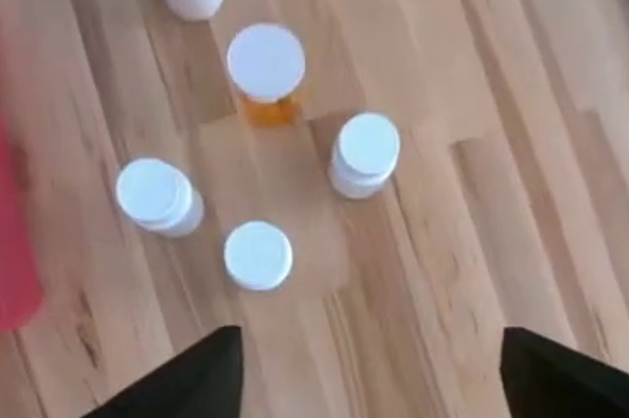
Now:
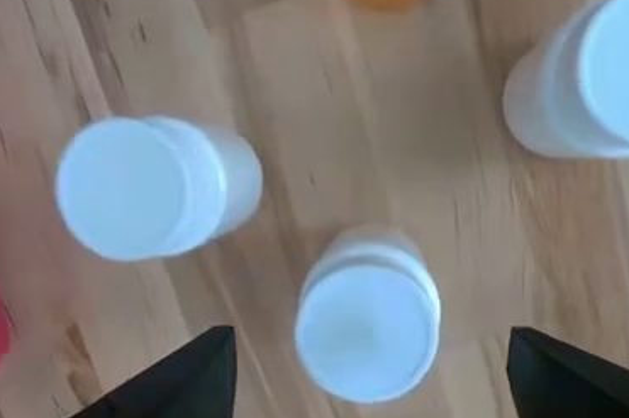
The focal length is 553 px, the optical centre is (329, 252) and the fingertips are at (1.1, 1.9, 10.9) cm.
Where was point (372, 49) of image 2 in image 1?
[262, 146]
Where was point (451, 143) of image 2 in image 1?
[303, 192]
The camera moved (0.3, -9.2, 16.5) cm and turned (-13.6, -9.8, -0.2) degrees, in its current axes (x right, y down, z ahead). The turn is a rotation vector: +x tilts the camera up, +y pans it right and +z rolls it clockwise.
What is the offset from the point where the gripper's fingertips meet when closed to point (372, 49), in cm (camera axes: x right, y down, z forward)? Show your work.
In image 1: (262, 146)
Lens distortion: small
Without the rotation = (262, 146) rotated by (13.6, 9.8, 0.2) degrees = (357, 1)
Shift in y = 1 − 49 = -48 px
Pixels from centre = 1 − 252 = -251 px
Depth = (focal length × move down − pixels from centre × move ahead) / shift = (553 × (-9.2) − (-251) × 16.5) / (-48) = (-5087.6 − (-4141.5)) / (-48) = -946.1 / (-48) = 19.7 cm
Right of the camera = (x − centre x) × depth / focal length = (372 − 329) × 19.7 / 553 = 1.5 cm
Down from the camera = (y − centre y) × depth / focal length = (49 − 252) × 19.7 / 553 = -7.2 cm
Offset = (right, down, depth) − fingertips = (1.5, -7.2, 19.7) − (1.1, 1.9, 10.9) = (0.4, -9.1, 8.8) cm
If I closed now, would that point be between the fingertips? no
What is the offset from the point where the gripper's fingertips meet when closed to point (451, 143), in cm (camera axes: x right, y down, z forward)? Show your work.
In image 1: (303, 192)
Lens distortion: small
Without the rotation = (303, 192) rotated by (13.6, 9.8, 0.2) degrees = (400, 52)
Shift in y = 52 − 143 = -91 px
Pixels from centre = 52 − 252 = -200 px
Depth = (focal length × move down − pixels from centre × move ahead) / shift = (553 × (-9.2) − (-200) × 16.5) / (-91) = (-5087.6 − (-3300)) / (-91) = -1787.6 / (-91) = 19.6 cm
Right of the camera = (x − centre x) × depth / focal length = (451 − 329) × 19.6 / 553 = 4.3 cm
Down from the camera = (y − centre y) × depth / focal length = (143 − 252) × 19.6 / 553 = -3.9 cm
Offset = (right, down, depth) − fingertips = (4.3, -3.9, 19.6) − (1.1, 1.9, 10.9) = (3.2, -5.8, 8.7) cm
If I closed now, would that point be between the fingertips? no
